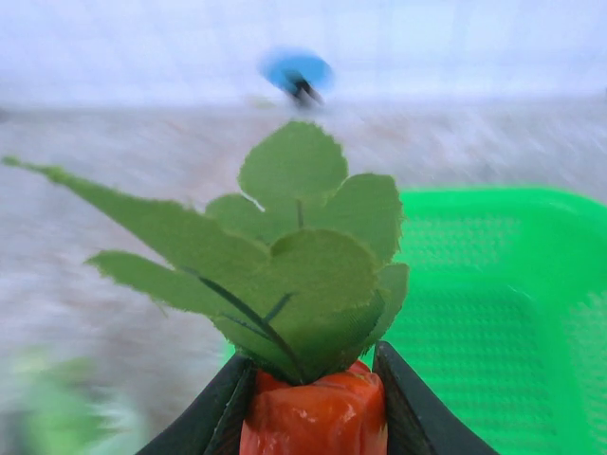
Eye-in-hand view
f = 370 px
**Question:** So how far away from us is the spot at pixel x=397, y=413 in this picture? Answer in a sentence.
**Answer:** From the lens, the spot at pixel x=397, y=413 is about 7.0 centimeters away.

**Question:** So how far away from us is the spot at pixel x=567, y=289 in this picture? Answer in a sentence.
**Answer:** From the lens, the spot at pixel x=567, y=289 is about 27.6 centimeters away.

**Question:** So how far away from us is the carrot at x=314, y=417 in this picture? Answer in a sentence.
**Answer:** From the lens, the carrot at x=314, y=417 is about 7.2 centimeters away.

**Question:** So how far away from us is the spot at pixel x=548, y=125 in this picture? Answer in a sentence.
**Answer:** From the lens, the spot at pixel x=548, y=125 is about 40.0 centimeters away.

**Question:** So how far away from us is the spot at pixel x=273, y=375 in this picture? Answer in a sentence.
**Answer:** From the lens, the spot at pixel x=273, y=375 is about 8.6 centimeters away.

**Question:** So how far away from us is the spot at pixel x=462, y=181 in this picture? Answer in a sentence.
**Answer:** From the lens, the spot at pixel x=462, y=181 is about 38.4 centimeters away.

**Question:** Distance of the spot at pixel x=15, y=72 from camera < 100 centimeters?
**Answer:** Yep.

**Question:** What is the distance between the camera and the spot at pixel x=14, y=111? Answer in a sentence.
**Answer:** Along the camera's viewing axis, the spot at pixel x=14, y=111 is 60.8 centimeters out.

